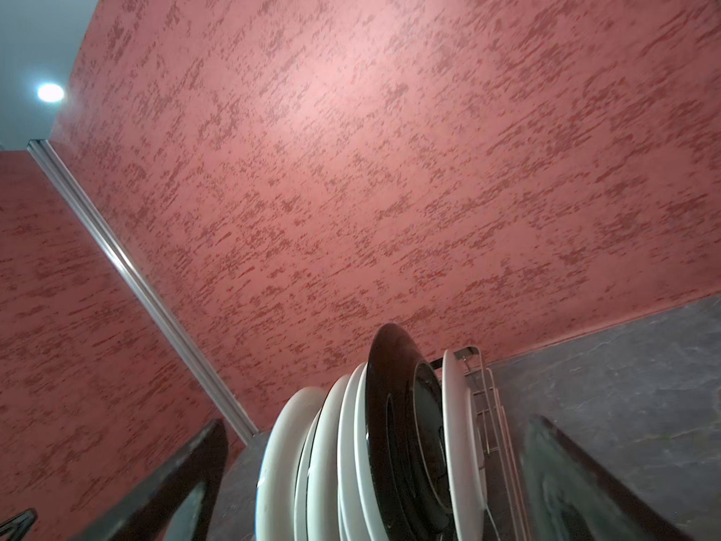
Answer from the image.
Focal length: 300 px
Query: What is the range offset of pixel (411,198) behind pixel (578,507)?
Options: 23.4 cm | 45.2 cm | 12.1 cm | 87.3 cm
Result: 45.2 cm
Query: Compute the depth of pixel (311,511) in camera coordinates.
Options: 28.1 cm | 55.0 cm | 107.6 cm
Result: 28.1 cm
Query: What's the depth to pixel (213,429)?
Options: 9.3 cm | 14.9 cm
Result: 9.3 cm
Query: distance from camera to pixel (501,275)?
Options: 101.0 cm | 198.6 cm | 51.4 cm | 390.7 cm
Result: 51.4 cm
